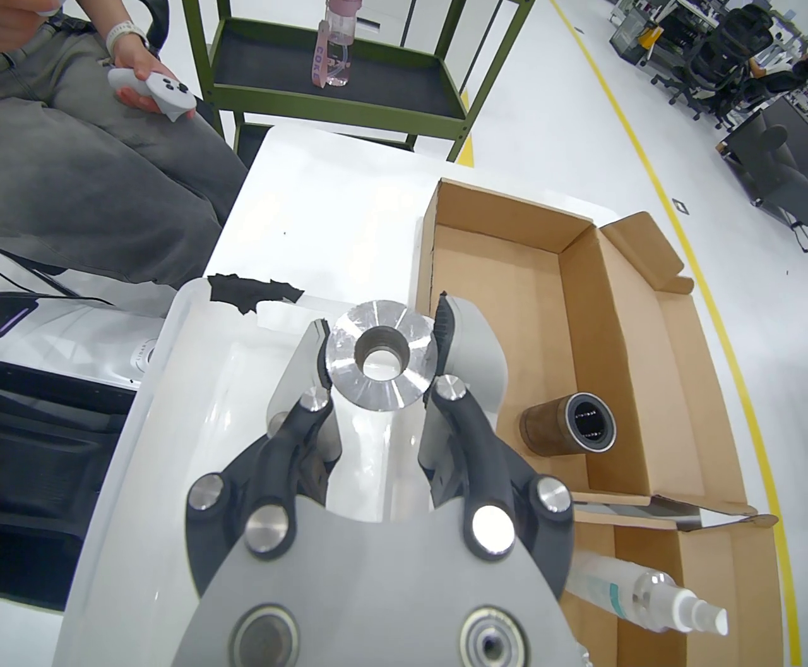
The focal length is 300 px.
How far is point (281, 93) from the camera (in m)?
0.658
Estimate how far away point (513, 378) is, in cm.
33.6
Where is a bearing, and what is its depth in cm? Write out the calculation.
Location: (564, 426)
Endpoints: (519, 428), (614, 421)
Apparent size = √((614 - 519)² + (428 - 421)²) = 95 px
Physical size ≈ 8.6 cm
Depth = focal length × physical size / apparent size = 300 × 8.6 / 95 = 27.2 cm
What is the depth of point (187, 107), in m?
0.429
